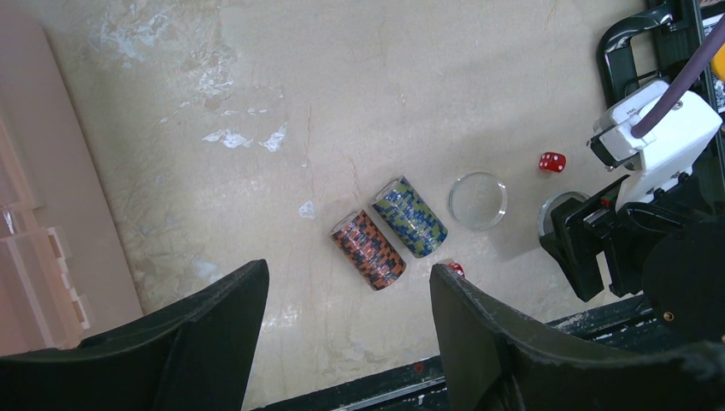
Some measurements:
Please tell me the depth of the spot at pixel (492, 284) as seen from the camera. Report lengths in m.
Estimated at 0.380 m.
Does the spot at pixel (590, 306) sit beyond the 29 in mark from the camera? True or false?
false
